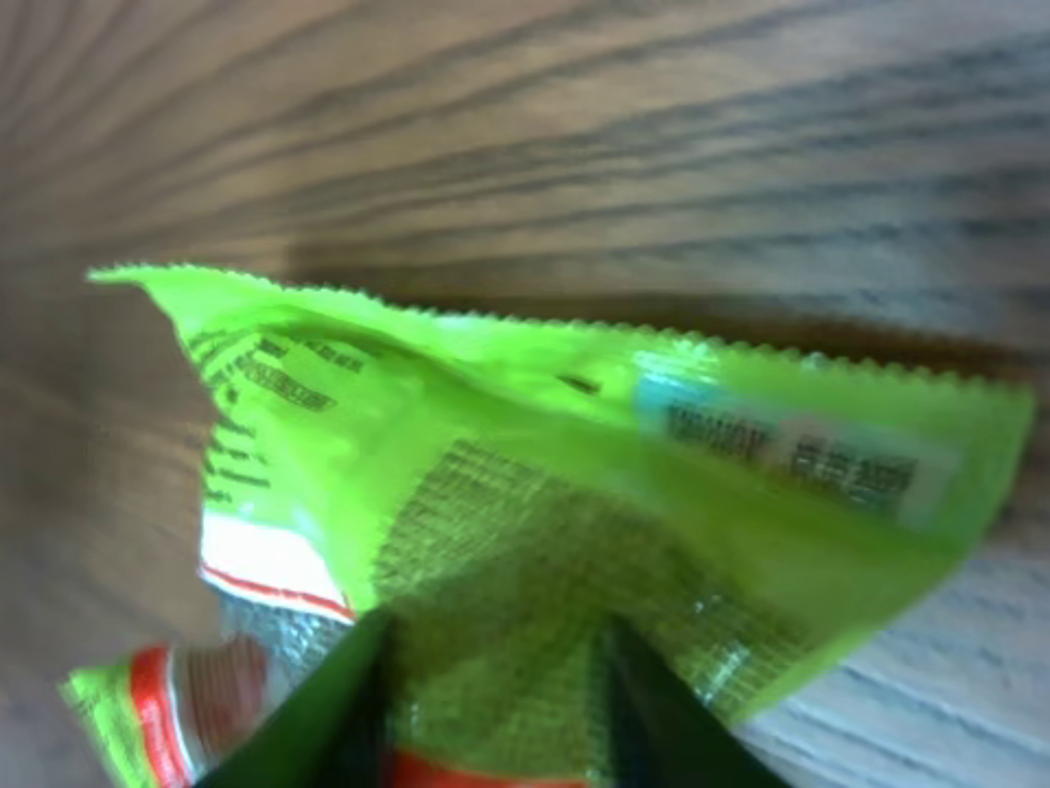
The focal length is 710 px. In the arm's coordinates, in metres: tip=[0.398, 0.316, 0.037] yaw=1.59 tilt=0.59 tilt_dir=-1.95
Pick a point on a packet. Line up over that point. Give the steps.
Packet: at (510, 478)
Spot straight below the gripper: (490, 651)
Error right in the image: about -0.006 m (measured parallel to the ground, though from here the point appears right of the landing spot)
Error up in the image: about 0.019 m
Image right, in the arm's axes = (cos(yaw), sin(yaw)) = (cos(1.59), sin(1.59)) = (-0.019, 1.000)
Image up, in the arm's axes = (-sin(yaw), cos(yaw)) = (-1.000, -0.019)
Move = error right * image right + error up * image up = -0.006 * (-0.019, 1.000) + 0.019 * (-1.000, -0.019) = (-0.019, -0.006) m
Goal = tip + move = (0.398, 0.316) + (-0.019, -0.006) = (0.379, 0.310) m
Length of the move = sqrt((-0.019)^2 + (-0.006)^2) = 0.01992 m
Lined up before the move (within 0.02 m)? 0.01992 < 0.02, so yes
